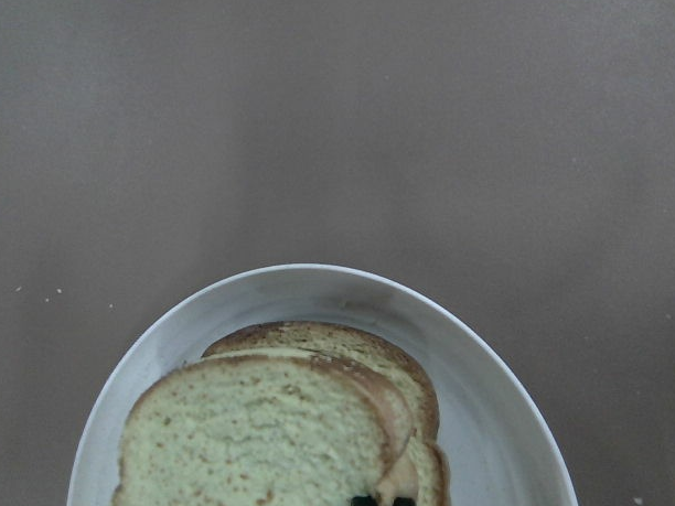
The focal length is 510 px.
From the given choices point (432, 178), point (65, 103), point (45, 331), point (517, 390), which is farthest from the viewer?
point (65, 103)

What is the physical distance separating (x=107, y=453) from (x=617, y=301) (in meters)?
0.222

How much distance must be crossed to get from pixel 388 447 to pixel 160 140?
19.7cm

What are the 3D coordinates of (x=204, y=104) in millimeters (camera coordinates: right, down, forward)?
(-70, -78, 268)

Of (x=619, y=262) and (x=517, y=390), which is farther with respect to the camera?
(x=619, y=262)

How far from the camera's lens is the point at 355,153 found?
23.7cm

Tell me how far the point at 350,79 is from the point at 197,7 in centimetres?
10.5

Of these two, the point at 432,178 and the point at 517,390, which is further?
the point at 432,178

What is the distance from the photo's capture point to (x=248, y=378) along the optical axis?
0.609ft

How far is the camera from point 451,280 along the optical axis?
214 millimetres

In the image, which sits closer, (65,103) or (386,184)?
(386,184)

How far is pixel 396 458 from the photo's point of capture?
167 mm

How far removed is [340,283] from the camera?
0.674 ft

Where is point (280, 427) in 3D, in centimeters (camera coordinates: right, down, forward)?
(-2.0, 6.0, 17.7)

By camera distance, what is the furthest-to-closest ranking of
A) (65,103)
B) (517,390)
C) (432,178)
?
(65,103) → (432,178) → (517,390)

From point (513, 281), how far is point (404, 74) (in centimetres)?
10.7

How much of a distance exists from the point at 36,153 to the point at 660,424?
13.20 inches

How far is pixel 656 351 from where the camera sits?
0.188 meters

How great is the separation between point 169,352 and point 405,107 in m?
0.154

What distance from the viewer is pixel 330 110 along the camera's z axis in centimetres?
24.5

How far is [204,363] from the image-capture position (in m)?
0.196

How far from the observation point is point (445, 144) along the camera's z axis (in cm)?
22.5

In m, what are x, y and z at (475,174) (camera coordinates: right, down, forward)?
(0.060, -0.034, 0.219)
